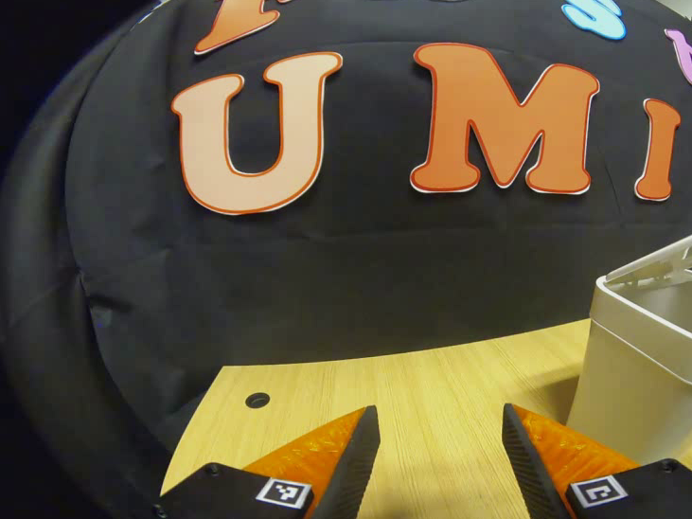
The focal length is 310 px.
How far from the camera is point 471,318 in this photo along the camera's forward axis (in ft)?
1.905

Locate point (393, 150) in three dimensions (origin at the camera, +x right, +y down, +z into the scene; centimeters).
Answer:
(6.5, -19.8, 45.2)

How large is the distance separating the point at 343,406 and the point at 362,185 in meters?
0.450

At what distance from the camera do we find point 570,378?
1.415 ft

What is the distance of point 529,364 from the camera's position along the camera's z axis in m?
0.506

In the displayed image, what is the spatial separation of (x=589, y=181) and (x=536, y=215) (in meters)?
0.153

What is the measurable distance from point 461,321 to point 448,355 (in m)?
0.093

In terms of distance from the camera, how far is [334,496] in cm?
6.8

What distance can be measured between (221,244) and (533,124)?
0.602 meters

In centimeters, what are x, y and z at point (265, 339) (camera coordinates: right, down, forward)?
(-18.1, 18.5, 61.7)

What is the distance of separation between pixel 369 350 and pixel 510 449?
0.543 metres

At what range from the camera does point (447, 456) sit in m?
0.347

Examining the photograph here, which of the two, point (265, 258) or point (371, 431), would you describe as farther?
point (265, 258)

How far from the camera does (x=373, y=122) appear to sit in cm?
43.5

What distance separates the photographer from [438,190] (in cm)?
47.5

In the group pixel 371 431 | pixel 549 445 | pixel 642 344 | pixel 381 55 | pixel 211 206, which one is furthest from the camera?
pixel 211 206

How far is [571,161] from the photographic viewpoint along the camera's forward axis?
1.408 feet

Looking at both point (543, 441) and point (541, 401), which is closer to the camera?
point (543, 441)

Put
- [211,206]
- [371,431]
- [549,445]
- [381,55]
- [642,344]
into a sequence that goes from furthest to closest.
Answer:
[211,206] > [381,55] > [642,344] > [371,431] > [549,445]

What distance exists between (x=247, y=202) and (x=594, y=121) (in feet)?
2.194

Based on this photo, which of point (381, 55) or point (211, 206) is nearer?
point (381, 55)

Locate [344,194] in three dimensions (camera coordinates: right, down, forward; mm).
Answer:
(-7, -119, 485)

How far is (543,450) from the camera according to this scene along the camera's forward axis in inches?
2.86
